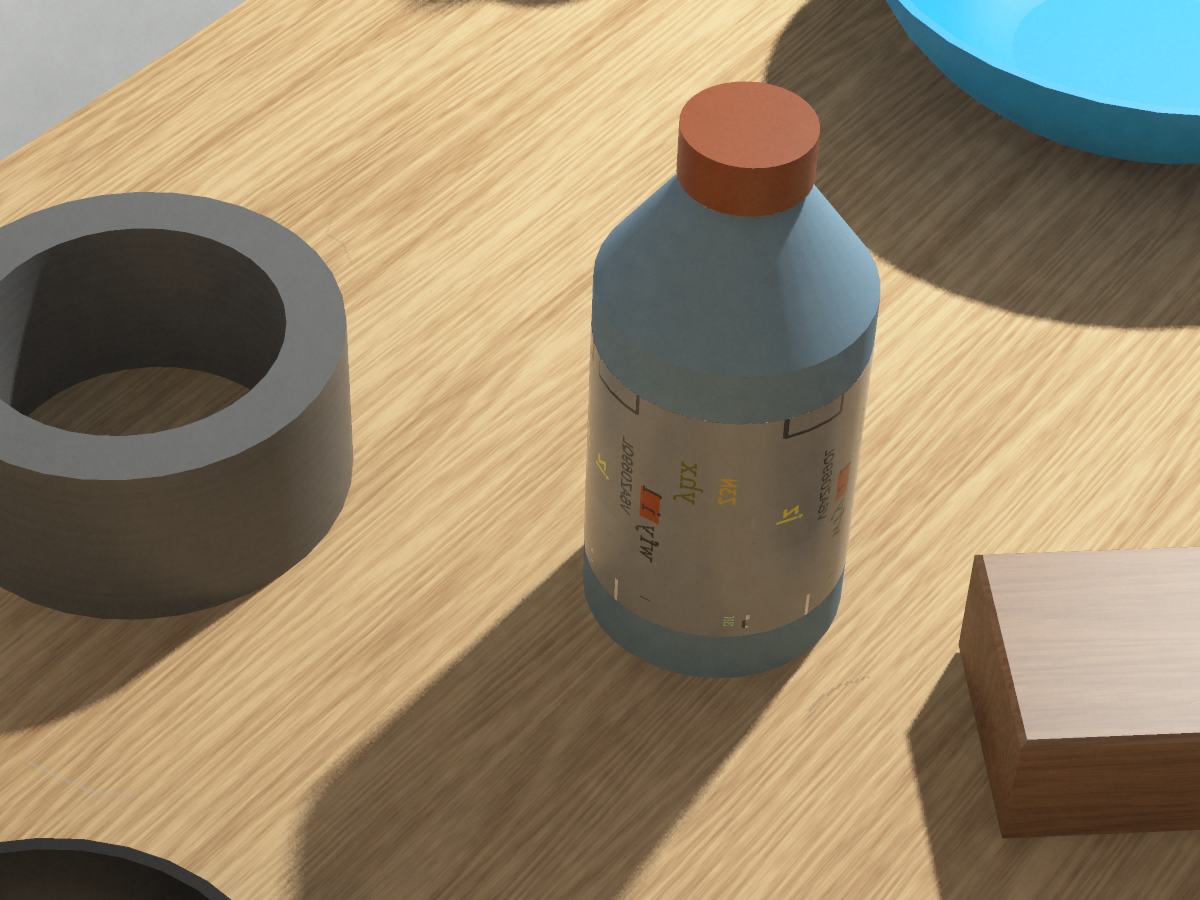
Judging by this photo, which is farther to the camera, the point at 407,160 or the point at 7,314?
the point at 407,160

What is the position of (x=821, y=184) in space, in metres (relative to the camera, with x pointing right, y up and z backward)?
(0.064, 0.077, -0.793)

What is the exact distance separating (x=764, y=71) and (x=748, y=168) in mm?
268

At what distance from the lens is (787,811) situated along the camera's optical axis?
2.064 ft

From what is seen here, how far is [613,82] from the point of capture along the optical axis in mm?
825

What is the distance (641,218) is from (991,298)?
186 mm

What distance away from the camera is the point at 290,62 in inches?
32.60

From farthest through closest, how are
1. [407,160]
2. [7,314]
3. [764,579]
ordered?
[407,160] → [7,314] → [764,579]

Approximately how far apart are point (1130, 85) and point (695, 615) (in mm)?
273

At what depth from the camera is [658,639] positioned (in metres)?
0.652

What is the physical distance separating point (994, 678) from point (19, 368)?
0.262 meters

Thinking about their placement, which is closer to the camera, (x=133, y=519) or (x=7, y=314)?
(x=133, y=519)

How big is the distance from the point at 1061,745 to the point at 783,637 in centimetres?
8.0

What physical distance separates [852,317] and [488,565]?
13.2 cm

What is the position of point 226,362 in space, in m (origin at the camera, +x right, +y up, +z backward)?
(-0.099, 0.023, -0.723)

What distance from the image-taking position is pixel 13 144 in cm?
135.3

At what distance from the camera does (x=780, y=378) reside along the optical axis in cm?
59.0

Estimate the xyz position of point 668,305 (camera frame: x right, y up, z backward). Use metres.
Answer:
(0.015, 0.031, -0.590)

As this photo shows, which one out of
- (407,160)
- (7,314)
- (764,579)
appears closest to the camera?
(764,579)

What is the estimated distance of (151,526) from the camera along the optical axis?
0.644 meters

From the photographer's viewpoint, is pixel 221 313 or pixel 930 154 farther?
pixel 930 154

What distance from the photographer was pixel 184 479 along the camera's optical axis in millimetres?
636

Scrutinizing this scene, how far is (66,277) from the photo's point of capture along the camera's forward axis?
69.9cm
